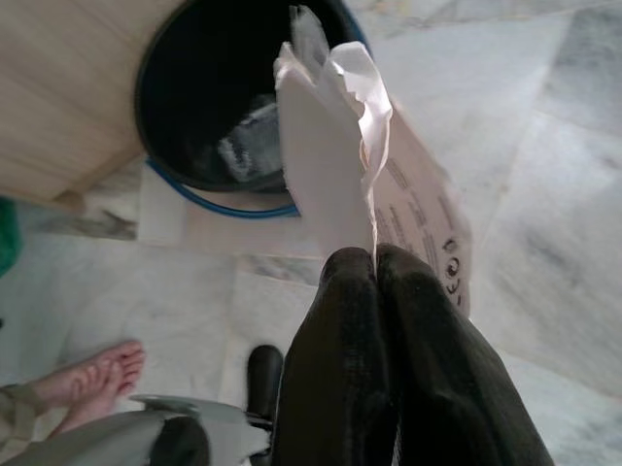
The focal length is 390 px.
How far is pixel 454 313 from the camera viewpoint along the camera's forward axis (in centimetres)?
6.5

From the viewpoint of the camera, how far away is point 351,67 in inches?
4.36

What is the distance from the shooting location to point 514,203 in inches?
26.21

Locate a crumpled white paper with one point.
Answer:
(342, 156)

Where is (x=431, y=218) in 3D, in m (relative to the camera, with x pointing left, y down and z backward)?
(-0.041, -0.003, -0.132)

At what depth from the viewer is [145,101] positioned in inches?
20.78

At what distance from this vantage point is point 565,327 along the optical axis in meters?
0.618

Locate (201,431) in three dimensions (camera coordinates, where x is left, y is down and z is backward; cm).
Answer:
(10.6, 19.8, -38.4)

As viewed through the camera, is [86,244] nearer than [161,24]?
No

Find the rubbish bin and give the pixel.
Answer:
(230,108)

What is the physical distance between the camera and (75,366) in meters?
0.745

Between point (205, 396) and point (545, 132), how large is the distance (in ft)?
2.480

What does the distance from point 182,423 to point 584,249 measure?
63.9cm

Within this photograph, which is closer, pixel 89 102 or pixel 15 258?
pixel 89 102

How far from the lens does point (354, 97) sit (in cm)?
10.7

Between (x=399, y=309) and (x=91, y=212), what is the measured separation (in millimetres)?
938

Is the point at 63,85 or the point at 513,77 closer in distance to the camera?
the point at 63,85

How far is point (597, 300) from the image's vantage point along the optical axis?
2.027ft

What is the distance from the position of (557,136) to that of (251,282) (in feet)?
1.941
